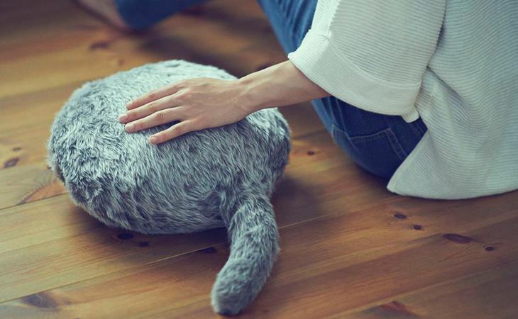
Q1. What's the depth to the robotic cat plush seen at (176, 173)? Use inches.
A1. around 51.6 inches

